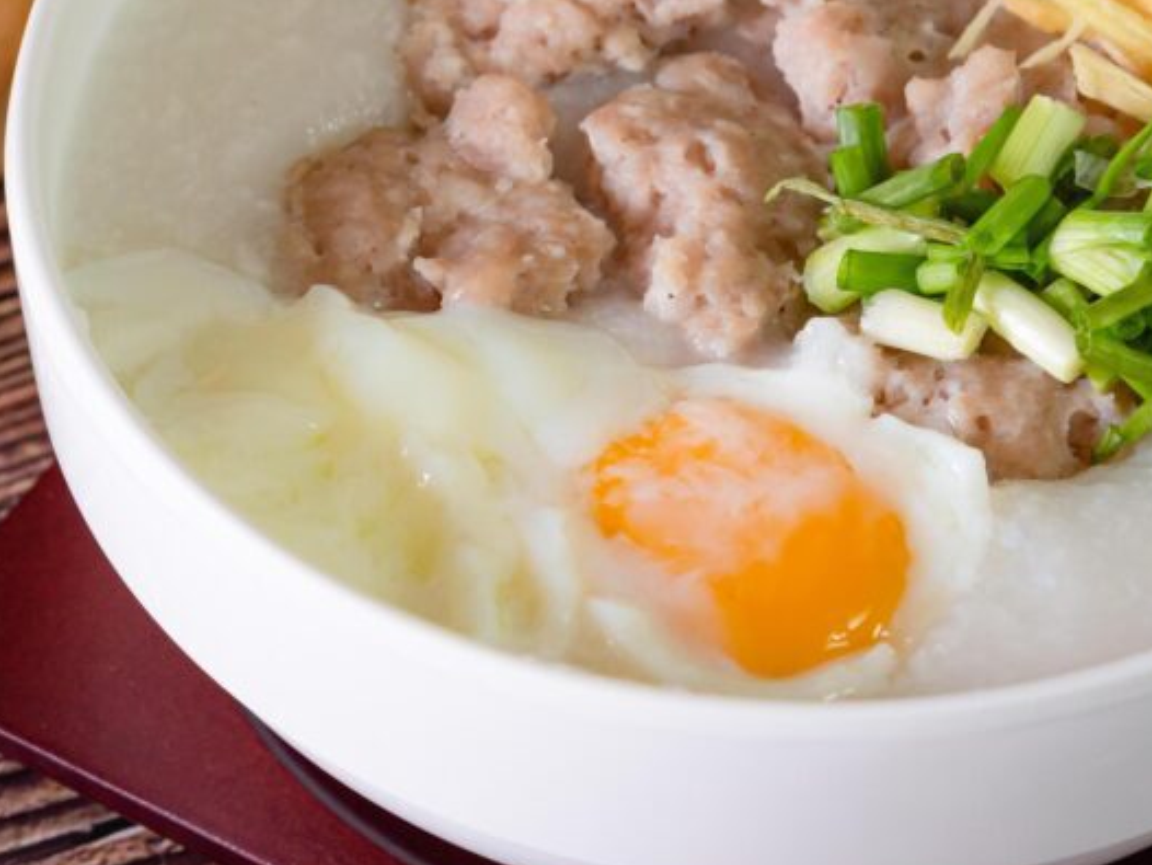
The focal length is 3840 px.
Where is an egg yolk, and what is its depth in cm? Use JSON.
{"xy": [756, 531], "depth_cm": 38.0}
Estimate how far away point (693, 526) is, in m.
0.382
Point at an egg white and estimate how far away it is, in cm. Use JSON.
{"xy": [496, 460], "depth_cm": 38.8}
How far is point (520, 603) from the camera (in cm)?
37.6
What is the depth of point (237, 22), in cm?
43.5
